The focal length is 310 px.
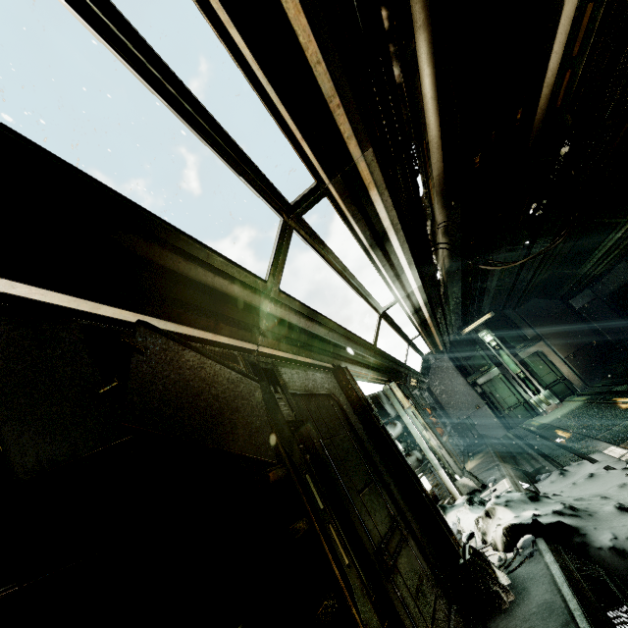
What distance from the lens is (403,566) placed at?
253 cm

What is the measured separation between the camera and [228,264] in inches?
87.2

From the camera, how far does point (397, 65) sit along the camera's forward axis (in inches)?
104

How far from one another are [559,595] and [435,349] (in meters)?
10.3

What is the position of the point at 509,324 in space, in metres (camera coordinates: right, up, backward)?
(9.00, -0.47, -14.43)

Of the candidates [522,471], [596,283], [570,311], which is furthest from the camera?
[570,311]

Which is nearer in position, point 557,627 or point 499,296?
point 557,627

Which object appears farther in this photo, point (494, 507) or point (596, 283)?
point (596, 283)

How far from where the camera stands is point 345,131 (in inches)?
94.7

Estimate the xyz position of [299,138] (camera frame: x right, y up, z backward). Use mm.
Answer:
(-103, 1263, -2264)

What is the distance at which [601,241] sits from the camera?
8781 millimetres

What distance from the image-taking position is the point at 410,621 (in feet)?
6.99

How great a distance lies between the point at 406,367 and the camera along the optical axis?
9.31 m

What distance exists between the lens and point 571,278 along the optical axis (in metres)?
11.4

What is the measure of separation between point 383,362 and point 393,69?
5094 mm

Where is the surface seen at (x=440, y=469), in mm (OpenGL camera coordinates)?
(2627, -3241, -6543)

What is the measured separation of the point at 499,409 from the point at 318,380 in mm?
13564

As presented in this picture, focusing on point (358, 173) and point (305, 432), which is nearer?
point (305, 432)

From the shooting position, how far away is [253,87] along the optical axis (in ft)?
6.08

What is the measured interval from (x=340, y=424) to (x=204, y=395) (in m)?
1.94

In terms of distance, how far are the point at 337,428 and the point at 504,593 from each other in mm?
2072

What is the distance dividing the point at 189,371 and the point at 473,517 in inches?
211

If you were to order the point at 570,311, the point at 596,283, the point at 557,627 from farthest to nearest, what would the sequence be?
the point at 570,311 → the point at 596,283 → the point at 557,627
